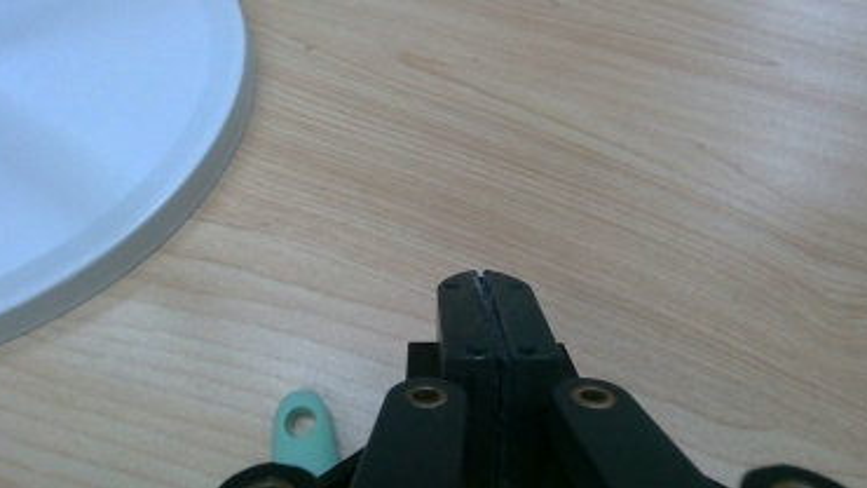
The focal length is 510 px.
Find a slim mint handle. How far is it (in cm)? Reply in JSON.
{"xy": [305, 442], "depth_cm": 12.9}
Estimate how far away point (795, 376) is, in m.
0.146
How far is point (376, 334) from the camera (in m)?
0.147
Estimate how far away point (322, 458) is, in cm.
11.9
